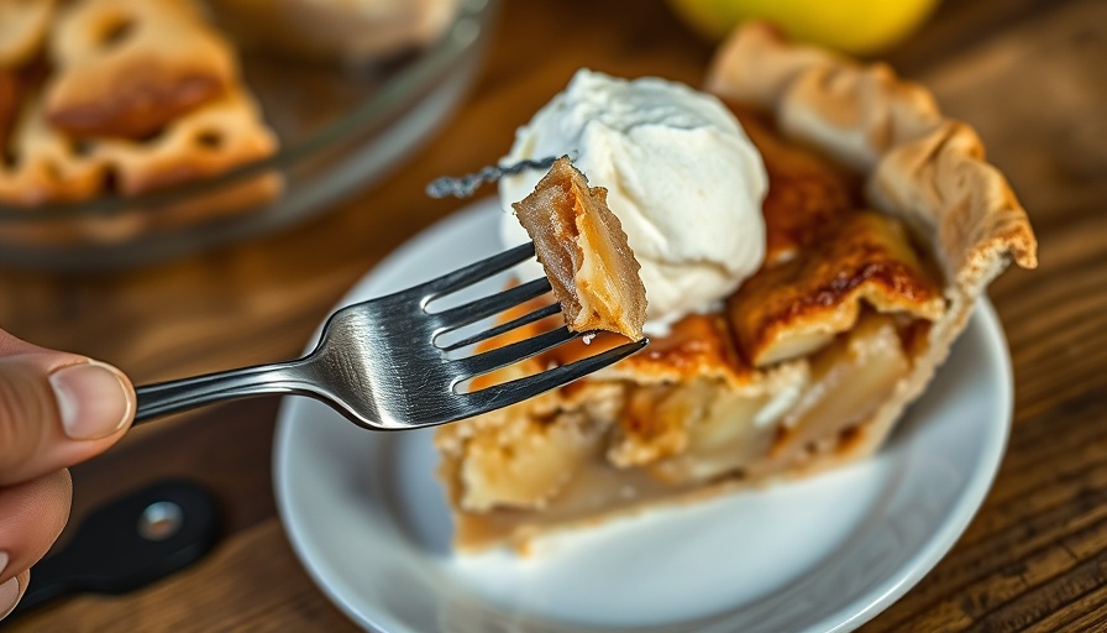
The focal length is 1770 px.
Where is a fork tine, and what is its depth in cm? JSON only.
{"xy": [546, 378], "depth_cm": 35.9}
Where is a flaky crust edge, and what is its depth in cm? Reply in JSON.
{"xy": [895, 181], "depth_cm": 41.3}
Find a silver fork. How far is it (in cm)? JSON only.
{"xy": [402, 359], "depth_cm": 35.9}
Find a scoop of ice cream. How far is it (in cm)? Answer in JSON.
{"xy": [657, 183], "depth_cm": 37.9}
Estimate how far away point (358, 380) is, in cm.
35.4
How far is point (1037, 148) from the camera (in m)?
0.484
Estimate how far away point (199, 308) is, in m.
0.492
